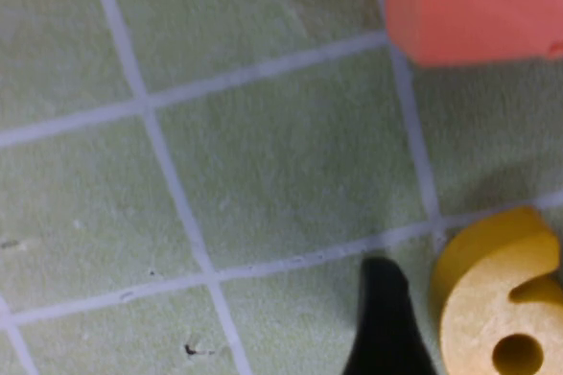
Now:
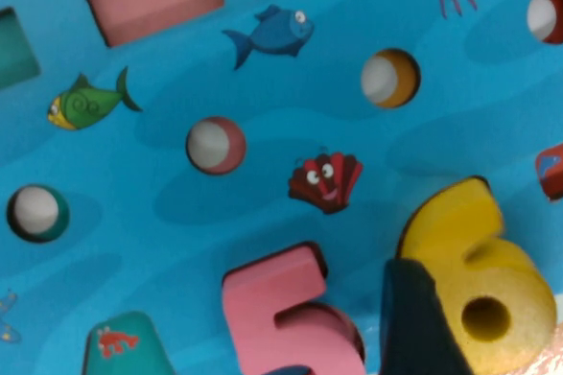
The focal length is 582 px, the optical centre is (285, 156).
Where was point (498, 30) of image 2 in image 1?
out of view
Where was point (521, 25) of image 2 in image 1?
out of view
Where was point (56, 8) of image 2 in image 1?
out of view
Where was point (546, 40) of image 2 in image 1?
out of view
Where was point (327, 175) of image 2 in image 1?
out of view
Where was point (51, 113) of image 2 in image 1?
out of view
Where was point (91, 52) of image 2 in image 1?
out of view
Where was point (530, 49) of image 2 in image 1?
out of view
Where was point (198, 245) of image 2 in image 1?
out of view
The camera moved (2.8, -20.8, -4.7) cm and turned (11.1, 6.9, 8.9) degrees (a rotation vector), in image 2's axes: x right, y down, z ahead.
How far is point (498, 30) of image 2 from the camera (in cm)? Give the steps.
Same point in image 1: out of view, so can't triangulate
Depth by eye ≈ 12.4 cm
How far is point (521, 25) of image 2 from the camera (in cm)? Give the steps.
Same point in image 1: out of view, so can't triangulate
Depth by eye ≈ 12.5 cm
